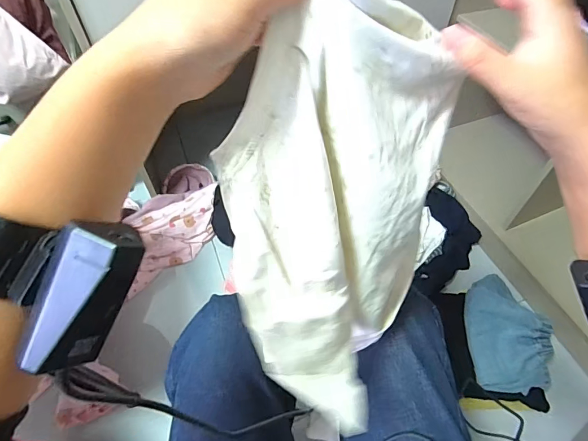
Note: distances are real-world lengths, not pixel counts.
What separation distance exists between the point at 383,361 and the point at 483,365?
1.606ft

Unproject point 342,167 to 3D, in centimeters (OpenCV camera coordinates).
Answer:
(3.9, -4.3, 28.8)

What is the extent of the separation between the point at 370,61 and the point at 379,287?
0.24 meters

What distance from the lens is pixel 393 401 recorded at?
1.630 feet

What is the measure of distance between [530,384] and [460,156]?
25.45 inches

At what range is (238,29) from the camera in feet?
0.61

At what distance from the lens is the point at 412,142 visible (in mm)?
295

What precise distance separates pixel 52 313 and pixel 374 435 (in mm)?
452

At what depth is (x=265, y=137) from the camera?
0.27 meters

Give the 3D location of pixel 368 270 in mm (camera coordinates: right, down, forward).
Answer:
(74, 47, 362)

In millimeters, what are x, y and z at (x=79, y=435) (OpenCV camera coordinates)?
(-483, 484, 949)

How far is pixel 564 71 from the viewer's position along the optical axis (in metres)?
0.20

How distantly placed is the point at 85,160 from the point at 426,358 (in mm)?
479

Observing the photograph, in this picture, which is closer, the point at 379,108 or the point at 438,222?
the point at 379,108

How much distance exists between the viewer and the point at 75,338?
187 mm

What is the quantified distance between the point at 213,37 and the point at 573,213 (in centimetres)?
27.3

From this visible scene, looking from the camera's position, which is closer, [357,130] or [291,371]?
[357,130]

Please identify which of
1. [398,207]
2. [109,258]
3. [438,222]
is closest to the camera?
[109,258]

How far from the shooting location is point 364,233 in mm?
328

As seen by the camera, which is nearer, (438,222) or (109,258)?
(109,258)

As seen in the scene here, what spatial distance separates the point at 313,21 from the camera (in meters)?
0.22

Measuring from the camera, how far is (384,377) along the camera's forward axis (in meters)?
0.51

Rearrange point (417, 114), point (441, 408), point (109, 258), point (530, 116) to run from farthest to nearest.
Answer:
point (441, 408)
point (417, 114)
point (530, 116)
point (109, 258)
